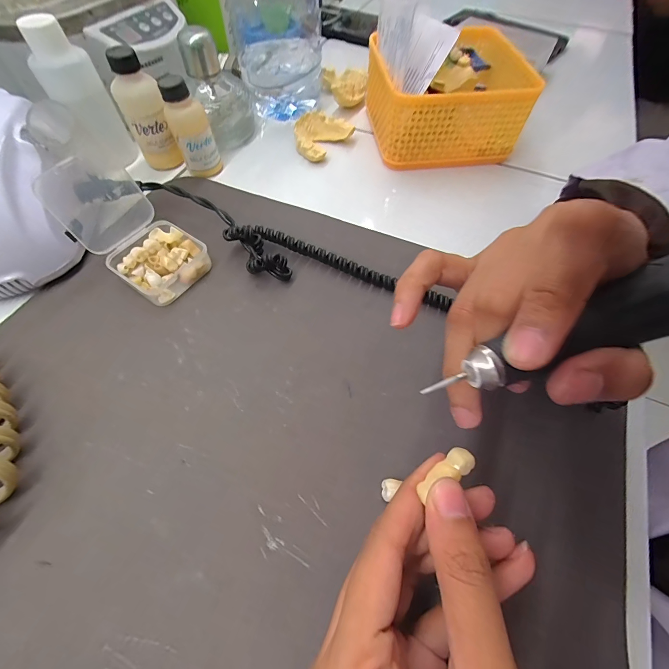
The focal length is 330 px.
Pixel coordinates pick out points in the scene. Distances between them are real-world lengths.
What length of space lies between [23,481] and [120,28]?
36.2cm

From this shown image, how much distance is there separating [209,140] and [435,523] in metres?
0.328

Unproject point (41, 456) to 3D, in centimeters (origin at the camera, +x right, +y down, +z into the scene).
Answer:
(-16.2, 6.7, 18.1)

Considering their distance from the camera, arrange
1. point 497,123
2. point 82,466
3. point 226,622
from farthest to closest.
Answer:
point 497,123, point 82,466, point 226,622

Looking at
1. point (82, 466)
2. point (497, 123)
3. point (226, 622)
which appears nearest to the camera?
point (226, 622)

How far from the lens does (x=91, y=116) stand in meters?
0.281

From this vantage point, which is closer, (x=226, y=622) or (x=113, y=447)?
(x=226, y=622)

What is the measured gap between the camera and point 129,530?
6.35 inches

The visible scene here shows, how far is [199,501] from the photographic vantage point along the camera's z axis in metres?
0.166

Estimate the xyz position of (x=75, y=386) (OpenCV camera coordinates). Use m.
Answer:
(-0.155, 0.031, 0.197)

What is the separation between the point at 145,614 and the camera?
0.147m

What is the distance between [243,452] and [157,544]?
55 mm

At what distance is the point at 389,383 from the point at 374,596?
0.113 m

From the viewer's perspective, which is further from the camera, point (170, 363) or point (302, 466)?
point (170, 363)

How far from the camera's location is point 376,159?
324 mm

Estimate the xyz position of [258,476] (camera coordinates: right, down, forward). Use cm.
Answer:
(-4.0, 7.5, 17.3)

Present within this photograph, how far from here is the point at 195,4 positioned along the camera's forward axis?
383 mm

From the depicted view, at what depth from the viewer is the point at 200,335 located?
0.220 m

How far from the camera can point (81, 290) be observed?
0.779 feet

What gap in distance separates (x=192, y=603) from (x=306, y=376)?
0.398 feet

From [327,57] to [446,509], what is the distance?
61.5 cm

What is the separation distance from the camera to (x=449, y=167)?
316 millimetres

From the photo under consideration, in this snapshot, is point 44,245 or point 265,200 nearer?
point 44,245
